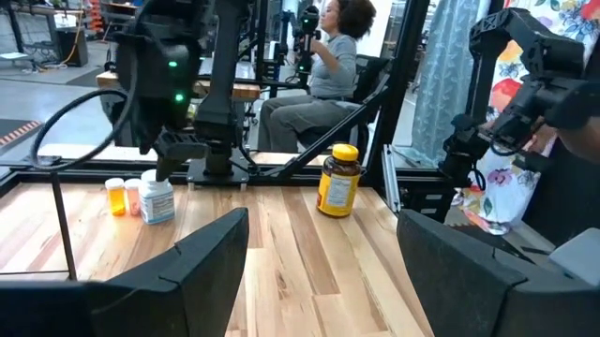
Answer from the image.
Swinging the camera left or right: which one points it more at the white cap at <115, 183>?
=> left
If the yellow cap at <344, 151> and the white cap at <115, 183> traded places, would the white cap at <115, 183> then be on the left or right of the yellow cap at <344, 151> in the photo?
=> right
To decrease the gap between the yellow cap at <344, 151> and the white bottle at <157, 201> by moving only the yellow cap at <344, 151>, do I sweep it left or right in the image?
=> left
Which vertical rule-of-thirds line is the white bottle at <157, 201> farther from: right or left?
=> right
